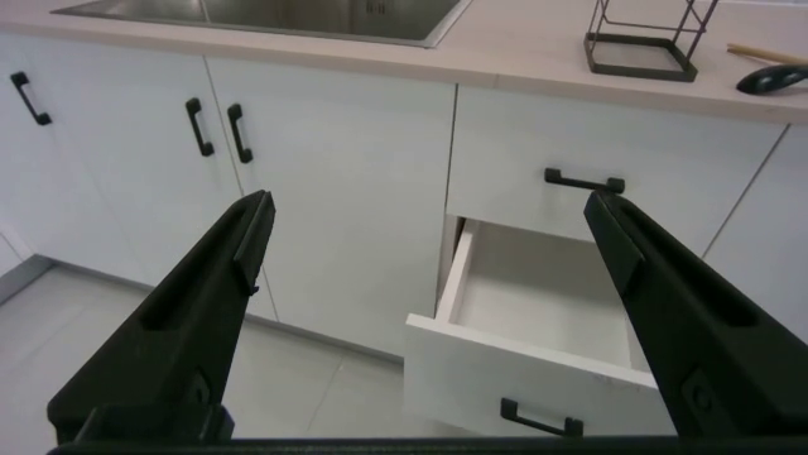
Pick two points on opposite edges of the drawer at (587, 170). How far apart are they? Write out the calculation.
Actual size ≈ 36.7 cm
Endpoints: (452, 154), (743, 190)
Size in the image = √((743 - 452)² + (190 - 154)²) = 293 px
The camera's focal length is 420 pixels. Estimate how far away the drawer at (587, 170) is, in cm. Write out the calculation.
Depth = focal length · actual size / size in the image = 420 · 36.7 / 293 = 52.6 cm
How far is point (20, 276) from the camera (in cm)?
118.0
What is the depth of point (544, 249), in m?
0.836
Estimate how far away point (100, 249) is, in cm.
104.9
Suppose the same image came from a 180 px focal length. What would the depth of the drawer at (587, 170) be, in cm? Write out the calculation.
Depth = focal length · actual size / size in the image = 180 · 36.7 / 293 = 22.5 cm
